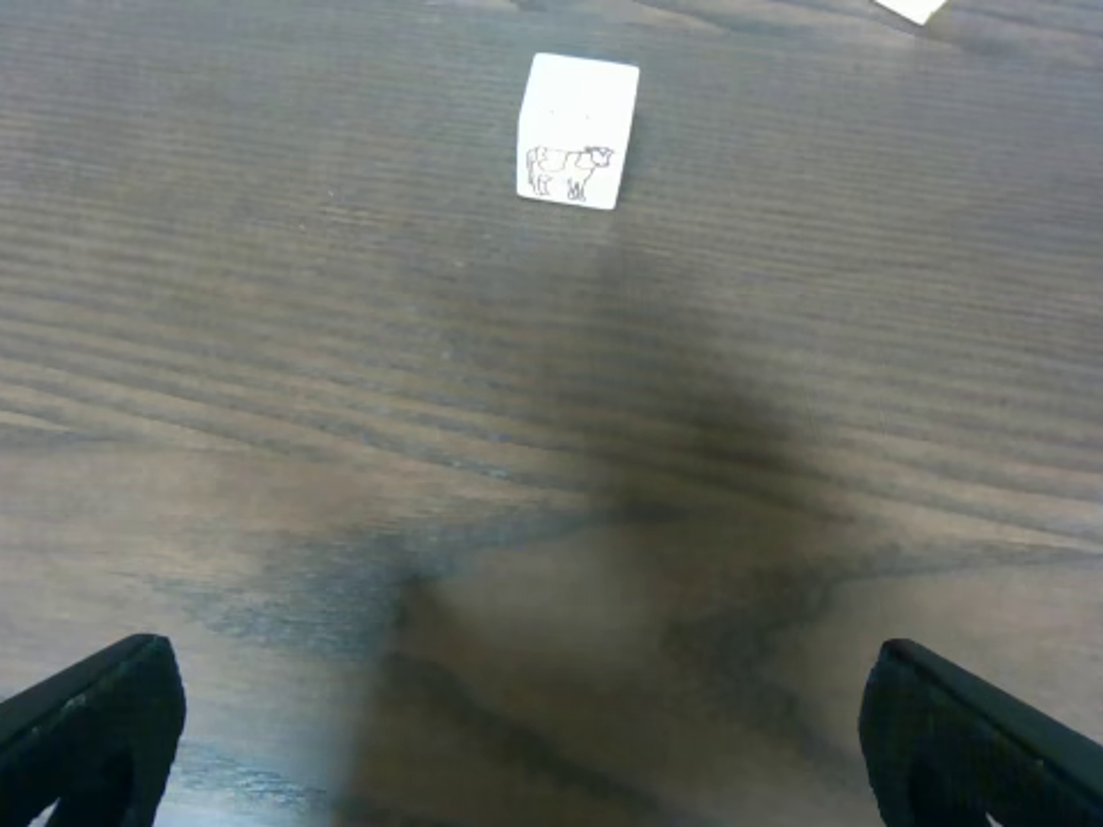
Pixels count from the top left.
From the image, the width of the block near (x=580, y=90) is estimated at 1.2 inches.
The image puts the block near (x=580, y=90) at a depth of 8.2 inches.
